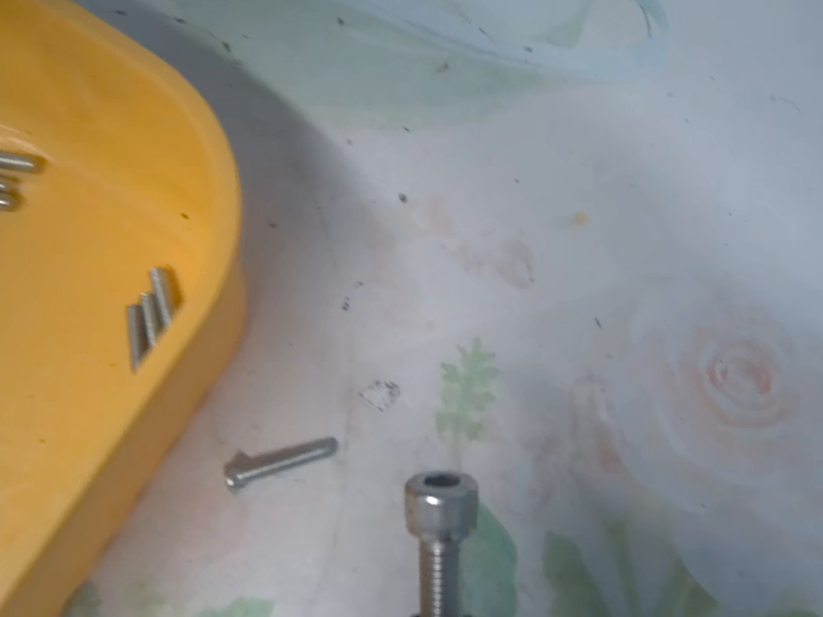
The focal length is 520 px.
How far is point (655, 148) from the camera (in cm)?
23.3
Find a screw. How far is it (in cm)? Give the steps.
Location: (246, 467)
Opposite edges: (226, 476), (327, 437)
Span in pixels = sqrt((327 - 226)^2 + (476 - 437)^2) = 108 px
Physical span ≈ 3.4 cm
Distance from the camera = focal length * physical span / span in pixels = 520 * 3.4 / 108 = 16.4 cm
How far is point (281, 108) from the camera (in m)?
0.21
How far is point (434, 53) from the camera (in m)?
0.23
